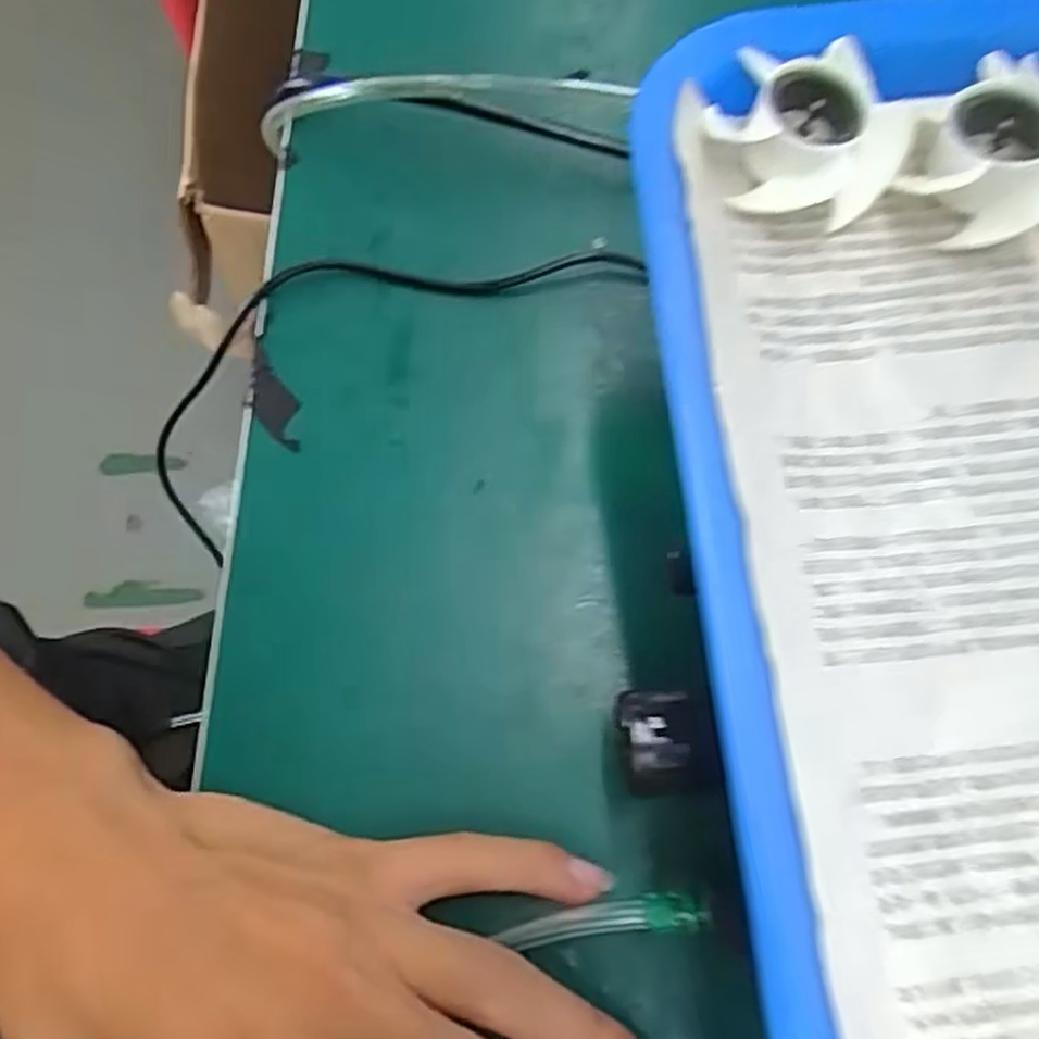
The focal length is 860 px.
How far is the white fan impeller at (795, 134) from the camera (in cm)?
19.9
